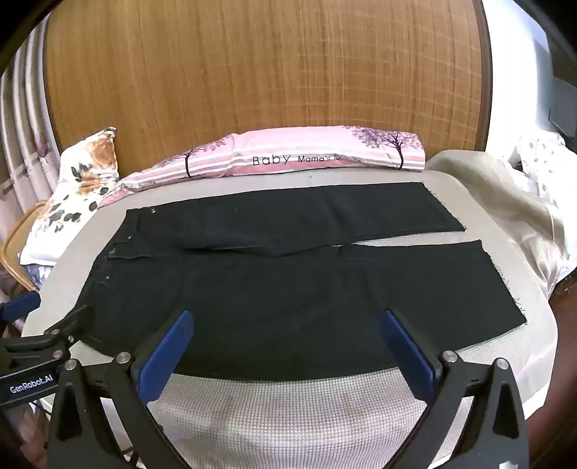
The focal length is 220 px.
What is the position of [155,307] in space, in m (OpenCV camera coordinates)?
(-0.187, 0.090, 0.269)

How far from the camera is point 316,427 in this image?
15.5cm

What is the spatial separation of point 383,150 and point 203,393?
2.038 feet

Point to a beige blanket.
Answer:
[505,202]

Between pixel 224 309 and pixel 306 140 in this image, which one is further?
pixel 306 140

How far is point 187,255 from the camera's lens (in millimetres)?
341

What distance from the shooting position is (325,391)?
0.604 feet

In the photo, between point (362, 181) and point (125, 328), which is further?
point (362, 181)

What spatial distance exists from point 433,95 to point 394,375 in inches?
30.57

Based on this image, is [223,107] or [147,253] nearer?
[147,253]

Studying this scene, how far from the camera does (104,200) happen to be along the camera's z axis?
0.57 meters

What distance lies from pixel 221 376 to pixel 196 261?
7.46 inches

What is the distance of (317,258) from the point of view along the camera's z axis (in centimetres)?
32.2

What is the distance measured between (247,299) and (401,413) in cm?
22.8

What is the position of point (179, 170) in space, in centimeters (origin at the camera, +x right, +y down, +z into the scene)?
(-29.9, -20.7, 54.4)

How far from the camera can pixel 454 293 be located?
248mm

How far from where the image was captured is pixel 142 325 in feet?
0.81

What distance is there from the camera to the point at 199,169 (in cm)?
54.3
